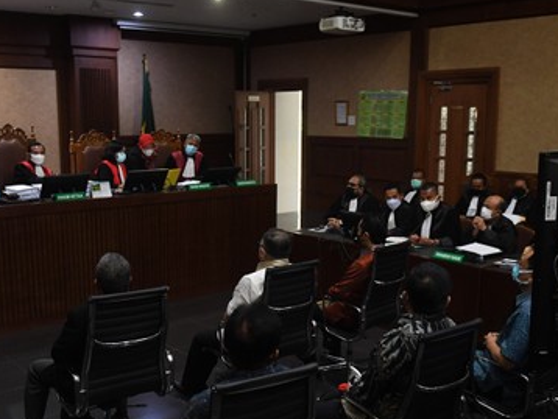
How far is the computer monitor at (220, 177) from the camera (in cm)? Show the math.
Edge pixels: (202, 176), (238, 176)
True size ≈ 35.5 cm
Size in pixels = 238 − 202 = 36 px
Focal length ≈ 620 px
Distance = focal length × true size / size in pixels = 620 × 35.5 / 36 = 611.4 cm
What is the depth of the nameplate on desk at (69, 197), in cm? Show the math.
Edge pixels: (53, 198), (84, 195)
True size ≈ 25.9 cm
Size in pixels = √((84 − 53)² + (198 − 195)²) = 31 px
Distance = focal length × true size / size in pixels = 620 × 25.9 / 31 = 518.0 cm
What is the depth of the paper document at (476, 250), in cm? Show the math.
Edge pixels: (456, 248), (502, 251)
True size ≈ 32.4 cm
Size in pixels = √((502 − 456)² + (251 − 248)²) = 46 px
Distance = focal length × true size / size in pixels = 620 × 32.4 / 46 = 436.7 cm
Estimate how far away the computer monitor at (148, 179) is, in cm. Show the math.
Edge pixels: (125, 181), (166, 179)
True size ≈ 36.9 cm
Size in pixels = √((166 − 125)² + (181 − 179)²) = 41 px
Distance = focal length × true size / size in pixels = 620 × 36.9 / 41 = 558.0 cm
